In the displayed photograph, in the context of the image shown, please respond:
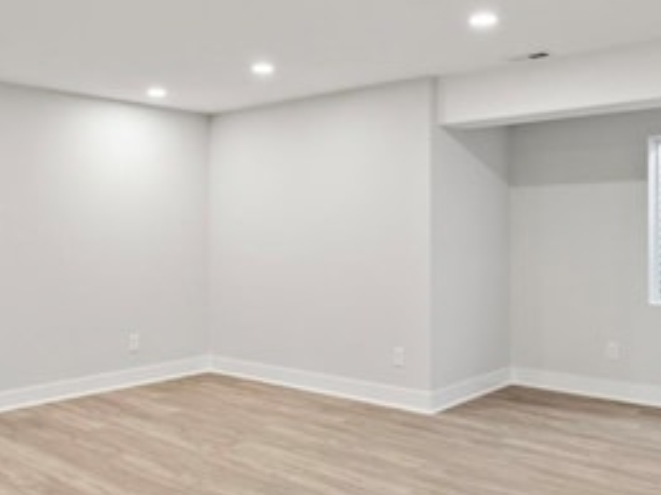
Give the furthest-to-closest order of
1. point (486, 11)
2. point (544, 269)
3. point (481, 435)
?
point (544, 269), point (481, 435), point (486, 11)

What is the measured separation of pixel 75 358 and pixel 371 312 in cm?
244

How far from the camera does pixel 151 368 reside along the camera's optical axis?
6.14 m

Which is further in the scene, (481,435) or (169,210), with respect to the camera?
(169,210)

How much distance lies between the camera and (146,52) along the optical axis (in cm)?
432

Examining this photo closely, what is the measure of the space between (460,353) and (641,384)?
1.40 meters

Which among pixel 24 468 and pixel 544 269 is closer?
pixel 24 468

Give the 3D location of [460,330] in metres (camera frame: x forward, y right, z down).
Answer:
(5.26, 1.03, 0.65)

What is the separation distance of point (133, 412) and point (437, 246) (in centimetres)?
256

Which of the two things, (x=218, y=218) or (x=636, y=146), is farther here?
(x=218, y=218)

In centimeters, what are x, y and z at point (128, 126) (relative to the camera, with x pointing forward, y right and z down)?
(602, -175, -107)

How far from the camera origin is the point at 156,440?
4425mm

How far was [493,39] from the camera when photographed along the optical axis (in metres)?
3.99

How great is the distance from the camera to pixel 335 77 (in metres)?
5.02

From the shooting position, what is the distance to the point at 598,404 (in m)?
5.10

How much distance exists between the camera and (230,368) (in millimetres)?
6408

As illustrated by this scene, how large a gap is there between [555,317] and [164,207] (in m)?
3.58

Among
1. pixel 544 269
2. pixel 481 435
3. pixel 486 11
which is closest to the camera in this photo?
pixel 486 11

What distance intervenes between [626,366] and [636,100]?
7.02 ft

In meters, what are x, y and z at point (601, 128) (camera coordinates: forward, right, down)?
(5.26, 2.16, -0.95)

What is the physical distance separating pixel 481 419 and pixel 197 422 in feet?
6.54

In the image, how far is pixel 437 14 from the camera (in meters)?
3.53

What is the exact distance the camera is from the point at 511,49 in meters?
4.22
